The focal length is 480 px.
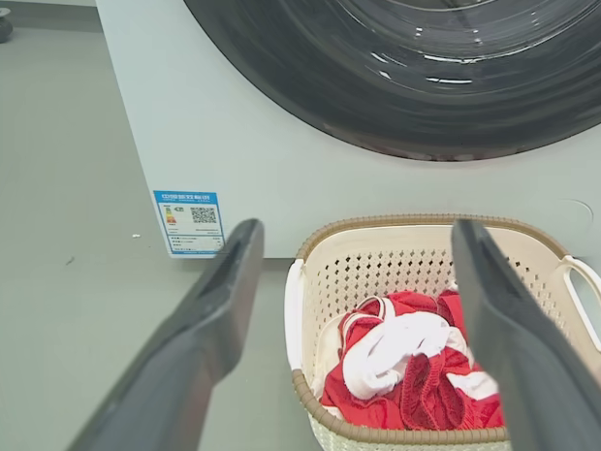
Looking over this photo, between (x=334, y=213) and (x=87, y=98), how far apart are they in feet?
2.183

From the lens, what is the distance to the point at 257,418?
1.701 ft

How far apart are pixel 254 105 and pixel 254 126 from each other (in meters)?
0.025

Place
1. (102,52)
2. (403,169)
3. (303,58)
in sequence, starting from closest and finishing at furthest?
(303,58), (403,169), (102,52)

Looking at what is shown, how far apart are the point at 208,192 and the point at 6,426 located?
323 millimetres

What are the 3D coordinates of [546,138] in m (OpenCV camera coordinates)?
(0.242, -0.086, 0.431)

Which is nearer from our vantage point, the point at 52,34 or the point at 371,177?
the point at 371,177

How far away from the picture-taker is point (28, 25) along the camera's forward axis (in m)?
1.212

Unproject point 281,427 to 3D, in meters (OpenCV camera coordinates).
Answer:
(-0.018, 0.218, 0.510)

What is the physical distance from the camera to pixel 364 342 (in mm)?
475

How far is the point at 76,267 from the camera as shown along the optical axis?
2.195 ft

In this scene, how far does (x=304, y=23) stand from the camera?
0.398m

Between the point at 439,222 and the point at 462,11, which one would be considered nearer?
the point at 462,11

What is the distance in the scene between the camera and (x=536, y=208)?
1.803ft

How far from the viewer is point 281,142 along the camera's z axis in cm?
49.8

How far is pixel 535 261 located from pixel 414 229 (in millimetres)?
142

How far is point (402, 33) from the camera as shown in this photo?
16.25 inches

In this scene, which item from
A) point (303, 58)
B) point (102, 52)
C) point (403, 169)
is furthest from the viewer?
point (102, 52)

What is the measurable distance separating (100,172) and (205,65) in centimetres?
44.3

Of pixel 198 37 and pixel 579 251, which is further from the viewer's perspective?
pixel 579 251

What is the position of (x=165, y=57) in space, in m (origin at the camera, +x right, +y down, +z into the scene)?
(-0.123, -0.155, 0.444)

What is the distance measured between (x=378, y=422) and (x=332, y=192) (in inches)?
9.93

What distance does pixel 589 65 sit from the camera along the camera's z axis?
39.6cm
